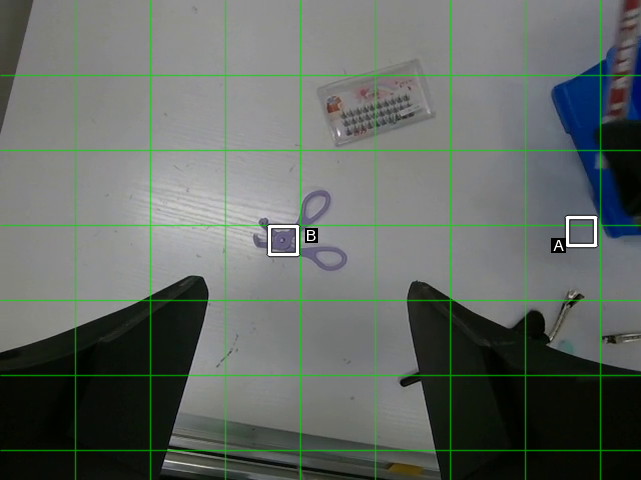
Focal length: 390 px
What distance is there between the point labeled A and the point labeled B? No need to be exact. 0.34m
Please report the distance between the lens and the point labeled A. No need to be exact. 0.45m
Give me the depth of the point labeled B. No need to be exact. 0.41m
